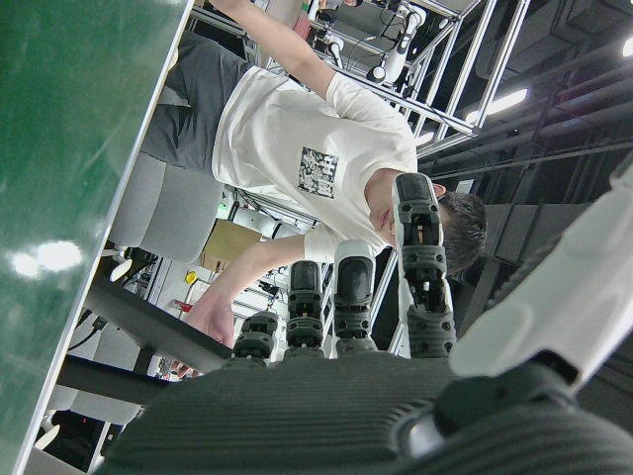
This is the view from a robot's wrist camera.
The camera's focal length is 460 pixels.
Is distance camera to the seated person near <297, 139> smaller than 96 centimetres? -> no
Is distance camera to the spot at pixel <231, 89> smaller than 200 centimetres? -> yes
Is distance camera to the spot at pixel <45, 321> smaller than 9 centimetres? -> no
